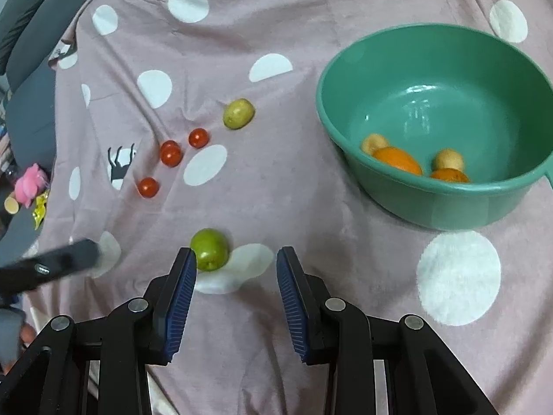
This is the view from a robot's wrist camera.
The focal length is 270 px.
Q1. If your gaze crosses the photo side to side and lands on the orange fruit at pixel (396, 158) earlier than the green fruit at pixel (238, 112), which edge is it heading toward, right or left?
A1. Left.

Q2. If this photo were flipped left to right, would the green fruit at pixel (238, 112) appear to the right or left of the orange fruit at pixel (396, 158)?
A2. Right.

